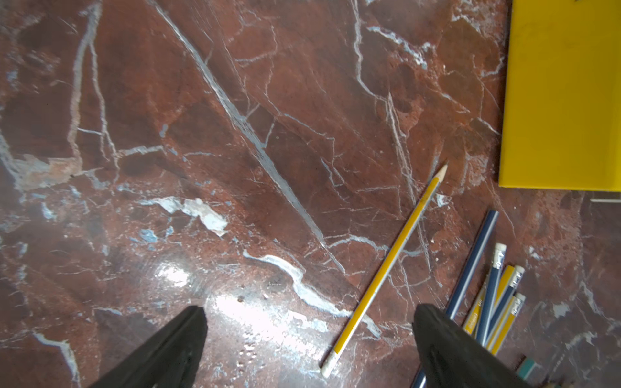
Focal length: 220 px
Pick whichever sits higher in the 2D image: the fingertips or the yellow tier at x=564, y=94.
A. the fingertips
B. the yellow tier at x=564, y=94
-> B. the yellow tier at x=564, y=94
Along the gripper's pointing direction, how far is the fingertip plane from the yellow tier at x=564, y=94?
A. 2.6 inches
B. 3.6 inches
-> B. 3.6 inches
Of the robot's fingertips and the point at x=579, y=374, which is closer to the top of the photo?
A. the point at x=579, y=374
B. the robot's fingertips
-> B. the robot's fingertips
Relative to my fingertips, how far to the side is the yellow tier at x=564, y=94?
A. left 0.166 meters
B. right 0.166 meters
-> B. right 0.166 meters
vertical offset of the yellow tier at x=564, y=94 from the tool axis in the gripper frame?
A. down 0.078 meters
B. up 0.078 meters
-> B. up 0.078 meters
